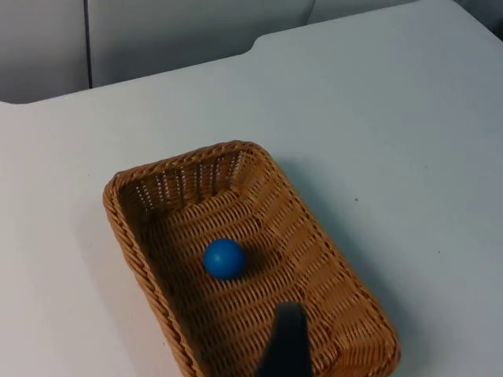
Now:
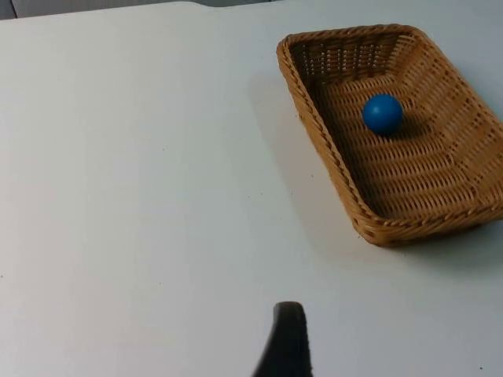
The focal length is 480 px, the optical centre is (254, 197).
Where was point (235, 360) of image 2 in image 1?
out of view
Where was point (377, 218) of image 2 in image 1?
out of view
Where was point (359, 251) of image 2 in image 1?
out of view
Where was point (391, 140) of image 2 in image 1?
[240, 280]
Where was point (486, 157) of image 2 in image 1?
[337, 298]
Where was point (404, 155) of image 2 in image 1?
[258, 298]
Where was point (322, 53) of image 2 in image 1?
[159, 184]
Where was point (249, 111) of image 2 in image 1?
[80, 263]
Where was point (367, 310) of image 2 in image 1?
out of view
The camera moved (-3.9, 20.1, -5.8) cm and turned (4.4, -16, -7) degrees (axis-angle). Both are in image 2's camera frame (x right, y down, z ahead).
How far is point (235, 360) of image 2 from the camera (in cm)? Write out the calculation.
Same point in image 1: out of view, so can't triangulate
Depth by eye ≈ 39.7 cm
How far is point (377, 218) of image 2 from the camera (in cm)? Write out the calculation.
Same point in image 1: out of view, so can't triangulate
Depth by eye ≈ 41.6 cm
